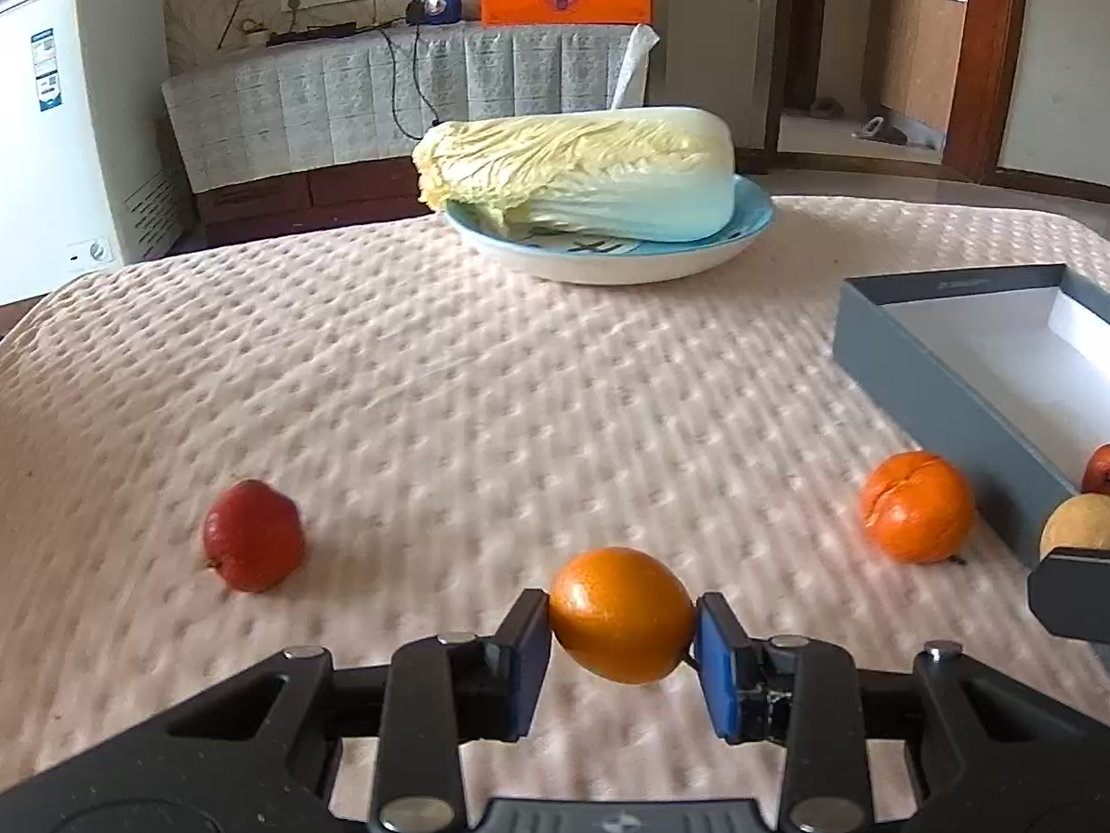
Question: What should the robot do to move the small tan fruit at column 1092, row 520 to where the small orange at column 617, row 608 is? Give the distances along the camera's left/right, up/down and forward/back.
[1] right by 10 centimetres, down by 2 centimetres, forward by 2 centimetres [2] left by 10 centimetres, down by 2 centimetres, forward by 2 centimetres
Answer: 2

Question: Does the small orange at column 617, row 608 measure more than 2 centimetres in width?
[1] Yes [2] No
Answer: 1

